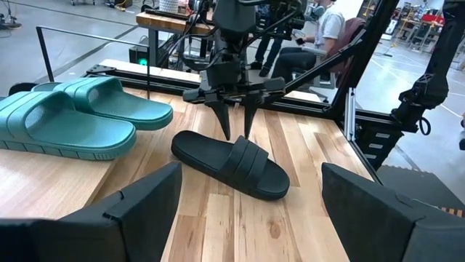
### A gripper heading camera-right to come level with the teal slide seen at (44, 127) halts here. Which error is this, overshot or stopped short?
Overshot.

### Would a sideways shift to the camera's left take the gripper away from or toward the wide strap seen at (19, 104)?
Toward.

